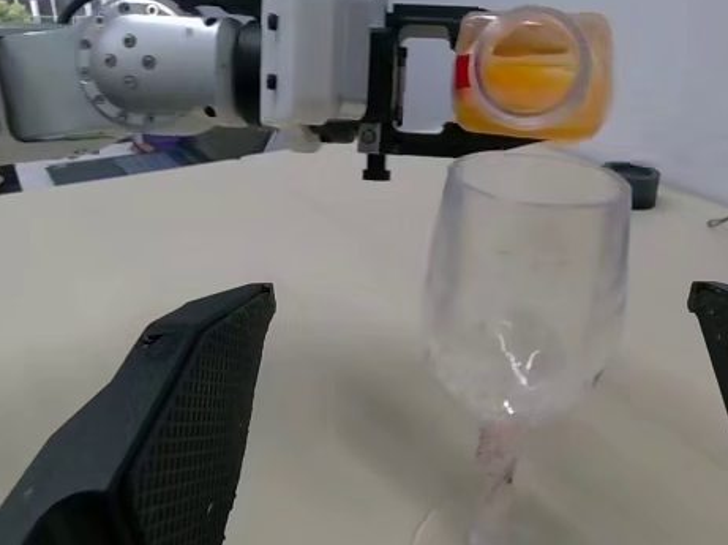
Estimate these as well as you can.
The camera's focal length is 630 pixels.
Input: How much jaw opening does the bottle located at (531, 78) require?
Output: 5.2 cm
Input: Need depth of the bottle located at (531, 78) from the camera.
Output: 20.5 cm
